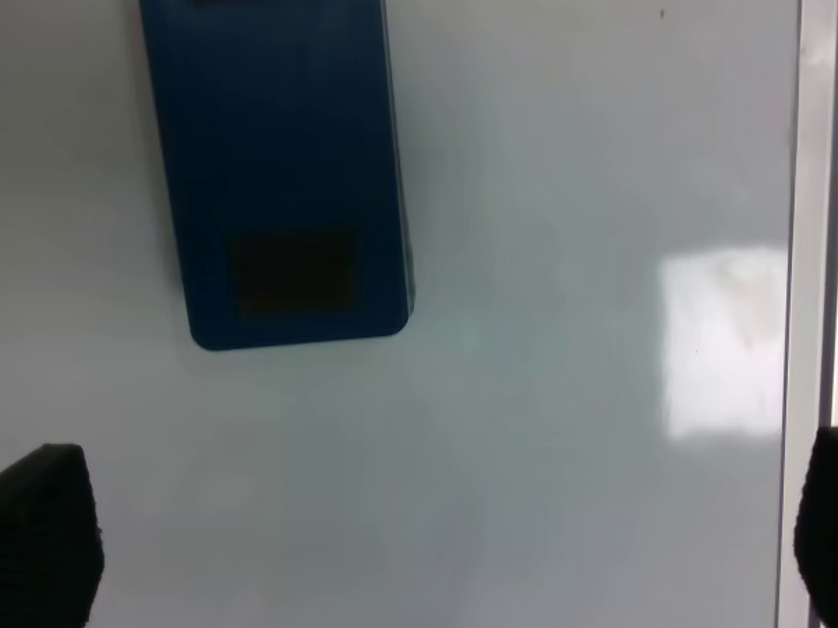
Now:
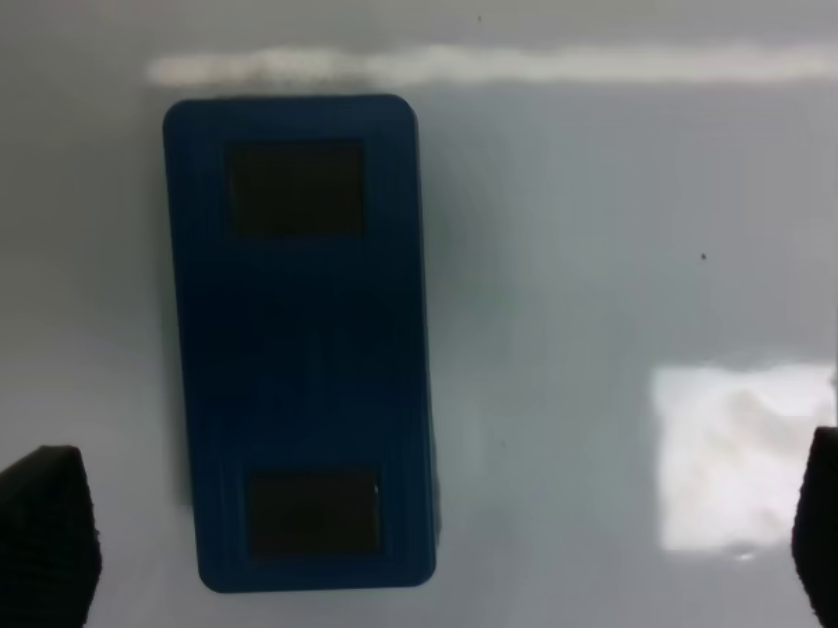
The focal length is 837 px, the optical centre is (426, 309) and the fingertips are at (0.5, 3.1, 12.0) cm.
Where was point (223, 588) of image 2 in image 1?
[215, 345]
